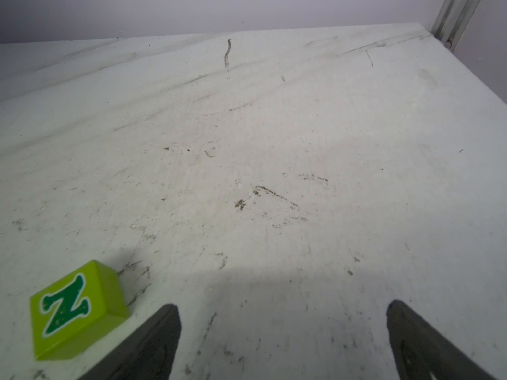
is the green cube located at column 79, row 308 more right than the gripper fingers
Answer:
no
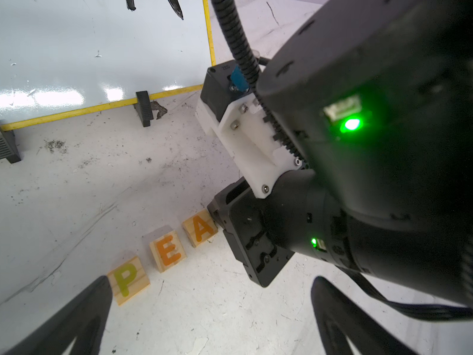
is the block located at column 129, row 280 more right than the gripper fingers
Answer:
no
